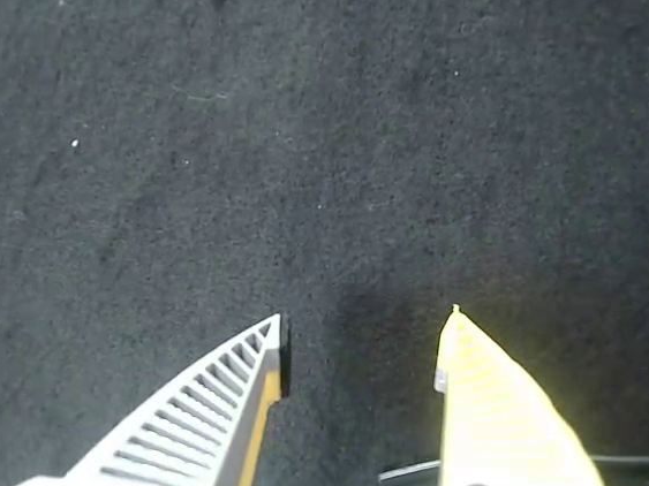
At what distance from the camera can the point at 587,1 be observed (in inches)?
5.16

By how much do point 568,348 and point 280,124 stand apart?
9.4 cm

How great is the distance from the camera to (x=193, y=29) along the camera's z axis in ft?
0.503

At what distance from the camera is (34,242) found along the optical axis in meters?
0.162

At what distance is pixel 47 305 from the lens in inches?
6.28

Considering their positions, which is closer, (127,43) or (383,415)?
(383,415)

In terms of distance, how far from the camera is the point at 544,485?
0.244 ft

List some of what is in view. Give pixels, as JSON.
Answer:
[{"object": "thin cable", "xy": [407, 471]}]

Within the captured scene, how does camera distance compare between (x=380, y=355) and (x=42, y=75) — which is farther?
(x=42, y=75)

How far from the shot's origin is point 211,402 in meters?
0.093

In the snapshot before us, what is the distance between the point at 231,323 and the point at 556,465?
9.2 cm

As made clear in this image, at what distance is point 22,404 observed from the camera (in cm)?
16.0

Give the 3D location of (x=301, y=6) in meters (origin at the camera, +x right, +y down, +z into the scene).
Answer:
(-0.006, -0.066, 0.147)

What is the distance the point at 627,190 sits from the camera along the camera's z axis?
127 mm

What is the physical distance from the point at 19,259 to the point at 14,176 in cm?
2.6

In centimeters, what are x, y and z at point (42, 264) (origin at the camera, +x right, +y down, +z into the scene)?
(-8.7, 0.7, 16.1)
